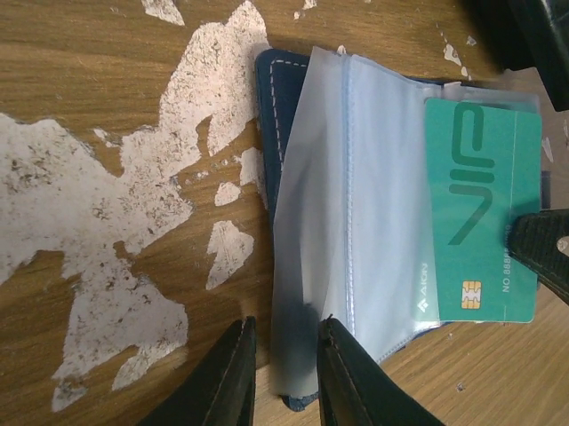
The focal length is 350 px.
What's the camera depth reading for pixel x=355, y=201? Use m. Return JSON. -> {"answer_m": 0.101}
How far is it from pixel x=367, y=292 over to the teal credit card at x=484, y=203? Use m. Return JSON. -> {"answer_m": 0.068}
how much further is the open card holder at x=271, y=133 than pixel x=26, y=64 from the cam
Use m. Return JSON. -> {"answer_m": 0.028}
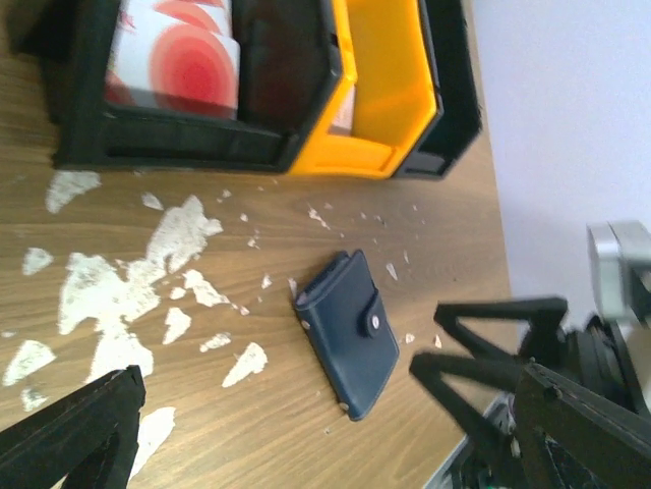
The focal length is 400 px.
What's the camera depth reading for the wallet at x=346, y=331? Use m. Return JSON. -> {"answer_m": 0.282}
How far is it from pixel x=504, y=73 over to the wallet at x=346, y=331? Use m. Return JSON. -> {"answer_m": 0.676}
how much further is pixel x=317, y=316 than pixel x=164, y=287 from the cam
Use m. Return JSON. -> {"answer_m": 0.063}
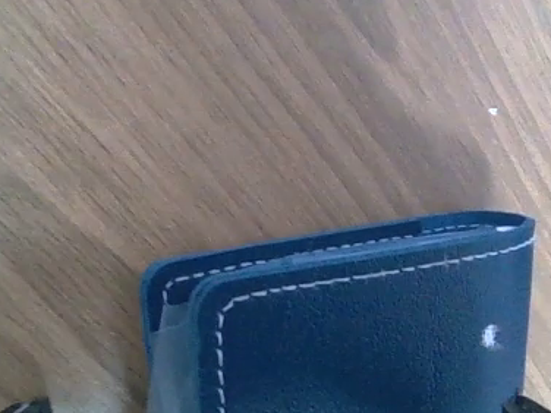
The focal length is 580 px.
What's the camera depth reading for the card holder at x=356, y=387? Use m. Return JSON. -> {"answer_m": 0.091}
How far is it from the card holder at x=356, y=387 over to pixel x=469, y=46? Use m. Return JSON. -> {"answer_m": 0.072}
